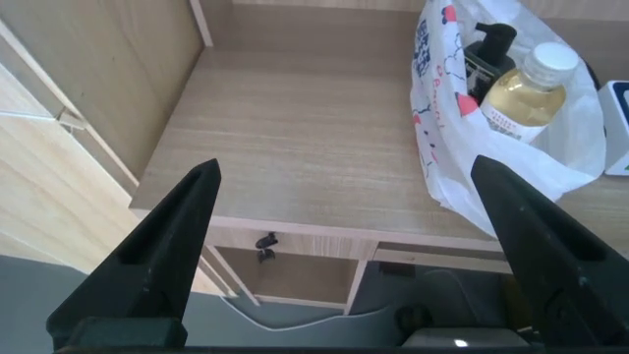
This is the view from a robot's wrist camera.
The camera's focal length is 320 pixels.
Can you tell if the spot at pixel (398, 78) is closer to the camera than the spot at pixel (286, 156)?
Answer:
No.
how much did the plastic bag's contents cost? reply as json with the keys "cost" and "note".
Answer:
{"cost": null, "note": "can't tell the cost from the photo"}
How far does the small dark fitting located at (265, 245) sit from the spot at pixel (338, 189), in centimetres?
Answer:
12.0 centimetres.
Measured from the camera, is the spot at pixel (26, 276) farther than the small dark fitting located at (265, 245)?
Answer:
Yes.
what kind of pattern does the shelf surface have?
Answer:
it has a light brown wood grain pattern with fine streaks.
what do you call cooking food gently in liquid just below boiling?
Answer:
simmering
the spot at pixel (242, 144) further from lens than the spot at pixel (38, 319)
Answer:
No.
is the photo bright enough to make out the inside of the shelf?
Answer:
yes, the lighting is fairly even and the shelf is easy to see.
